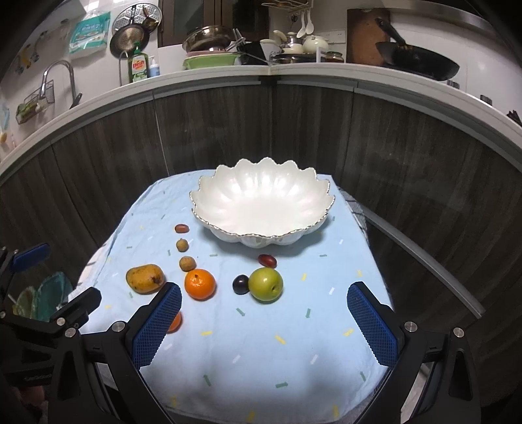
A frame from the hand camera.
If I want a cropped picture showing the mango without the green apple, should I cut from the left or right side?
right
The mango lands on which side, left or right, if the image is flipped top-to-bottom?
left
